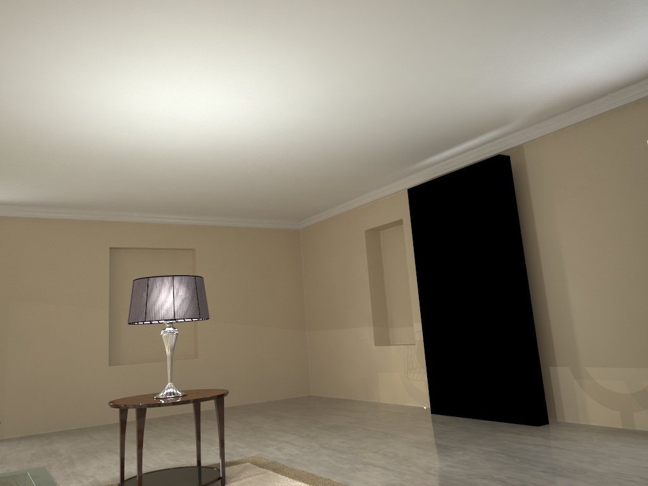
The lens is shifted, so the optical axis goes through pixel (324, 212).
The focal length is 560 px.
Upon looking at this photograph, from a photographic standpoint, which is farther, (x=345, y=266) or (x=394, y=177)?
(x=345, y=266)

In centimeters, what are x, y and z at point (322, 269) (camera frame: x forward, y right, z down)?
(738, -2, 75)

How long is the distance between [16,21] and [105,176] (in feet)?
8.77

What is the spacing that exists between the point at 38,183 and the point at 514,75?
14.2ft

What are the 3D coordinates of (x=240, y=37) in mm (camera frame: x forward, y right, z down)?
(2980, -446, -932)

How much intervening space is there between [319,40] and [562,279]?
2737mm

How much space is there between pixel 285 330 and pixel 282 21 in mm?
5267

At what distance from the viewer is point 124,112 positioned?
384cm

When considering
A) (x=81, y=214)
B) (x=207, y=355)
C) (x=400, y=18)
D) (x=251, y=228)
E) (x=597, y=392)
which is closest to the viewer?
(x=400, y=18)

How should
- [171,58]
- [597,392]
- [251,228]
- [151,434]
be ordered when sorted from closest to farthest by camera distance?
[171,58] < [597,392] < [151,434] < [251,228]

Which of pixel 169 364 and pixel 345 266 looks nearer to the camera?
pixel 169 364

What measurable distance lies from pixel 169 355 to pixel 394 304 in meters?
3.60

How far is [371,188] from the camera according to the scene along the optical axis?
6398 millimetres

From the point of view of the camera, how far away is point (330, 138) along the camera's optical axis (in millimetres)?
4627

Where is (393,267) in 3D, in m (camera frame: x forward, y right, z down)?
(6.50, 0.81, 0.64)

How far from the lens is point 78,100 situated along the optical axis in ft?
11.8

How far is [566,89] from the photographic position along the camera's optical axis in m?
3.97

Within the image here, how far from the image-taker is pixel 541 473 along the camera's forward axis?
2960 millimetres

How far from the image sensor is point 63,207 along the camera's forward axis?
20.6 feet

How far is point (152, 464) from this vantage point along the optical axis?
3862 millimetres

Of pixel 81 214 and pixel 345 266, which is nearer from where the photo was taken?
pixel 81 214

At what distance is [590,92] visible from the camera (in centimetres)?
405

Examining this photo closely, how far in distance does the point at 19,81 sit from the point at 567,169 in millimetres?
3885
